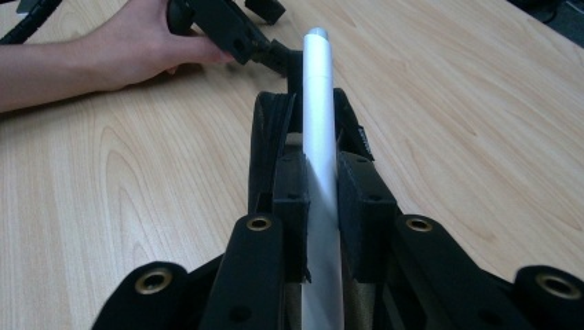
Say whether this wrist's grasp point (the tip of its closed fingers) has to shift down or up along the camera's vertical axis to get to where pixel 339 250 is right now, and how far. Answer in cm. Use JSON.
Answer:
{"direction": "down", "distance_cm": 2.2}

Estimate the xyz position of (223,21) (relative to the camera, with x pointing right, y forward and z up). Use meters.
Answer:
(-0.052, 0.230, 0.111)

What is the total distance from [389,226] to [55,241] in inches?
9.32

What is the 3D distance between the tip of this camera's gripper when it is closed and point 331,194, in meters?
0.009

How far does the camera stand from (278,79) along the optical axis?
0.297 m

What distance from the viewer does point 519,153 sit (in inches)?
9.88

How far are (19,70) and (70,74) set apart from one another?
3.2 cm

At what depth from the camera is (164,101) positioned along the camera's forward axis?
0.280 meters

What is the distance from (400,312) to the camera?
68 millimetres

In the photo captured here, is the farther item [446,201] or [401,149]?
[401,149]

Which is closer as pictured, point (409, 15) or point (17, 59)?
point (17, 59)

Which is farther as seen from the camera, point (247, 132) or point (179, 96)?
point (179, 96)

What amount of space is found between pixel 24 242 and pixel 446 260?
0.267 m

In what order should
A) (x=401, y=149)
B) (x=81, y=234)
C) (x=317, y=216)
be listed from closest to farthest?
(x=317, y=216)
(x=81, y=234)
(x=401, y=149)

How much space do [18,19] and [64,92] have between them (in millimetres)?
180

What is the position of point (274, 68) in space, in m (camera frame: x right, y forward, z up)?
(-0.015, 0.275, 0.089)

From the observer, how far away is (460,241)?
21.2 centimetres

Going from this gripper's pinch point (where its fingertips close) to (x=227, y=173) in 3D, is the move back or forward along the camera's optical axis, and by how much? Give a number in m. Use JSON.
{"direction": "forward", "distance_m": 0.127}

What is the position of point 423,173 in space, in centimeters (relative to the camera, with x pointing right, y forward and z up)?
(10.6, 24.0, -0.7)

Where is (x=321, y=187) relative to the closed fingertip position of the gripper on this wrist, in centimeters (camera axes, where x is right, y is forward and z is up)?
(0.2, -0.6, -0.2)

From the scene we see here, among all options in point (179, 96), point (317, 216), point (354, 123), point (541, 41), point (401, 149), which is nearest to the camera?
point (317, 216)

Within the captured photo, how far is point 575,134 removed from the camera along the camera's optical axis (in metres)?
0.262

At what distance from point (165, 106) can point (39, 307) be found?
0.571 ft

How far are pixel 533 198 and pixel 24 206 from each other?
1.273 feet

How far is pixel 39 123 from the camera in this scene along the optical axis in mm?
265

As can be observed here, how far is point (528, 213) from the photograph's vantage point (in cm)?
22.3

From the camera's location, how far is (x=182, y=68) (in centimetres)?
30.3
